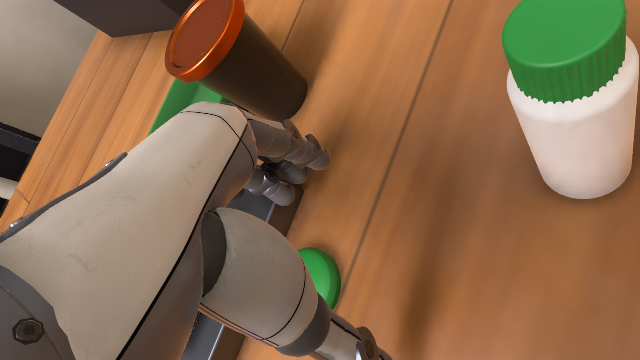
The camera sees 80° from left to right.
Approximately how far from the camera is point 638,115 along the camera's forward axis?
0.158 meters

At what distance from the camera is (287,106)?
10.79 inches

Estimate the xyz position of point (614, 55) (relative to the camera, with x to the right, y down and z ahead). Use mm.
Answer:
(70, -30, 91)

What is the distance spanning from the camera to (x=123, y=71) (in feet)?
1.728

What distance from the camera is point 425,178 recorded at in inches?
8.06

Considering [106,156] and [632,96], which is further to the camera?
[106,156]

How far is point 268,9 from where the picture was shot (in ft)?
1.180

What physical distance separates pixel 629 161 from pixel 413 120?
0.105m

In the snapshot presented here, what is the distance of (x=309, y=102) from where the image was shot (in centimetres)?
28.0

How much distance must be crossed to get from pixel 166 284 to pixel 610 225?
0.535 ft

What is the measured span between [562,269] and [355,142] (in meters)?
0.130

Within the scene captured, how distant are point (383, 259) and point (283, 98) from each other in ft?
0.434

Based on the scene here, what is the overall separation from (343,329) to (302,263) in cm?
3.7

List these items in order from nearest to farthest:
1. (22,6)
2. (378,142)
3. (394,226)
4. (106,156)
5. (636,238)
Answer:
(636,238), (394,226), (378,142), (106,156), (22,6)

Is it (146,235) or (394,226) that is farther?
(394,226)

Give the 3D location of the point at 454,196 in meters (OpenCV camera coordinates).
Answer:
(0.067, 0.008, 0.192)

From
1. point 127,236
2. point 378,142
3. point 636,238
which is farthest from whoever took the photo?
point 378,142

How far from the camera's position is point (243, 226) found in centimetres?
10.1

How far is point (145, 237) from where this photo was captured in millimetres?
78

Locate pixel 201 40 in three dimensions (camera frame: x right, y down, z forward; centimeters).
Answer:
(-7.1, -8.3, 22.9)

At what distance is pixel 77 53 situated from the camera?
169.7 cm

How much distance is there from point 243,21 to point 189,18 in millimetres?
47

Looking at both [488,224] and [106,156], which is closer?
[488,224]
